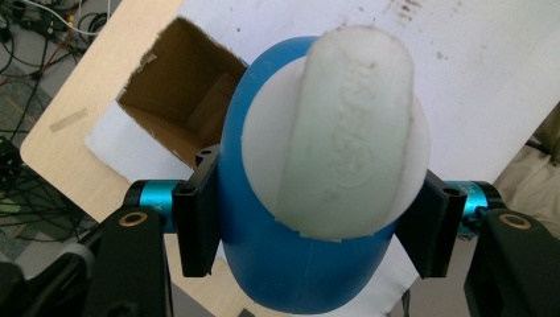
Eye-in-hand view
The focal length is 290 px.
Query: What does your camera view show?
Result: A blue bottle with a whitish top is held between two black gripper fingers over a table with an open cardboard box on it, and cables are visible on the floor to the left.
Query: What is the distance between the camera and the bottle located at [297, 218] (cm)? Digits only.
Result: 6.6
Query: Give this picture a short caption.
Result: Blue bottle in gripper above table
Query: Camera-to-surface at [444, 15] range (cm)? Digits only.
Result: 39.3
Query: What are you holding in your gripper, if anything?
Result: A blue bottle with a white top
